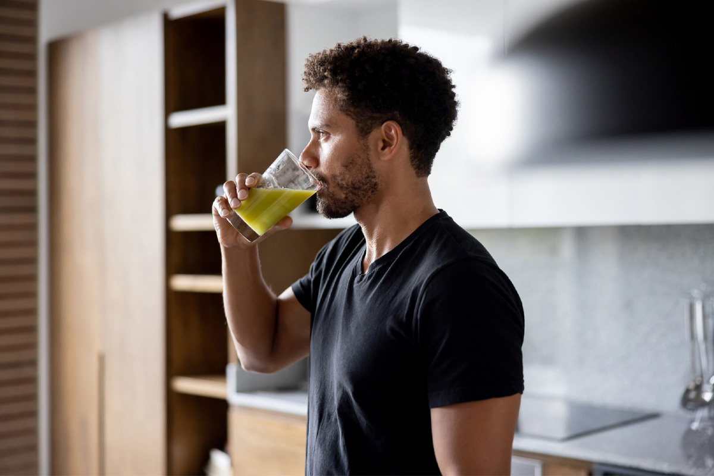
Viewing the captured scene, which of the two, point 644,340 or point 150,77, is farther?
point 150,77

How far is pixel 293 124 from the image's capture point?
2.75m

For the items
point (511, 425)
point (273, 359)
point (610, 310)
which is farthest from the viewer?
point (610, 310)

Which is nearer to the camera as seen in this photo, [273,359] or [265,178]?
[265,178]

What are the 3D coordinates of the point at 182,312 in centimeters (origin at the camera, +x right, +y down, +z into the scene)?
(-64, 27, 286)

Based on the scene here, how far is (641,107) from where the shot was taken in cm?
190

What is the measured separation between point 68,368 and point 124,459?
0.49 metres

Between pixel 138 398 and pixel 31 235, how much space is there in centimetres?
89

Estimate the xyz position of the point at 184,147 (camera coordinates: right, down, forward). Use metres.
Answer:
(-0.63, -0.33, 2.86)

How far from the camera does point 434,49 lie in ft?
7.70

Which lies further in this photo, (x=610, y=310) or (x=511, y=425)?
(x=610, y=310)

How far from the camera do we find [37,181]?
3268mm

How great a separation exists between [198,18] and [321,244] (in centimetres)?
94

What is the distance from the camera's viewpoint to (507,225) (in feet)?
7.11

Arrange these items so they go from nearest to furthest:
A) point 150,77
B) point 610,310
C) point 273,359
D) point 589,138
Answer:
1. point 273,359
2. point 589,138
3. point 610,310
4. point 150,77

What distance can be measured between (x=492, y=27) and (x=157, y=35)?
4.14 ft

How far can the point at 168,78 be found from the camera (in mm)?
2812

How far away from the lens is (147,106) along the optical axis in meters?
2.84

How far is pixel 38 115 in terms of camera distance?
326 centimetres

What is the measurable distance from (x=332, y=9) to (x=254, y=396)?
4.61 feet

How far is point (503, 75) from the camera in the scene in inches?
85.2

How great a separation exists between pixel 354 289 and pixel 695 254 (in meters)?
1.32

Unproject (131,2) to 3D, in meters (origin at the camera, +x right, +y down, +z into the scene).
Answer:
(-0.98, -1.03, 3.39)
